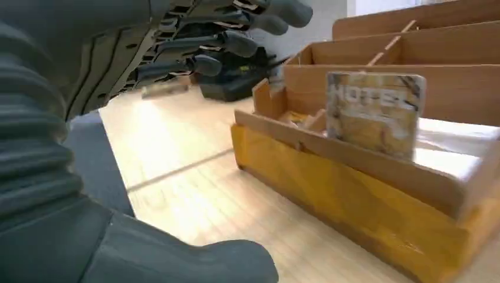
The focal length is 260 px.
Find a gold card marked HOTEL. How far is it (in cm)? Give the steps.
Location: (374, 111)
Endpoints: (327, 111), (418, 118)
Apparent size = sqrt((418 - 327)^2 + (118 - 111)^2) = 91 px
True size ≈ 5.2 cm
Distance = focal length * true size / apparent size = 260 * 5.2 / 91 = 14.9 cm
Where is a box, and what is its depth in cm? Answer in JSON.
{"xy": [330, 195], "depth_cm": 18.1}
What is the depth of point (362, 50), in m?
0.254
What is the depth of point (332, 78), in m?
0.153
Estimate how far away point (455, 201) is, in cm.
11.4
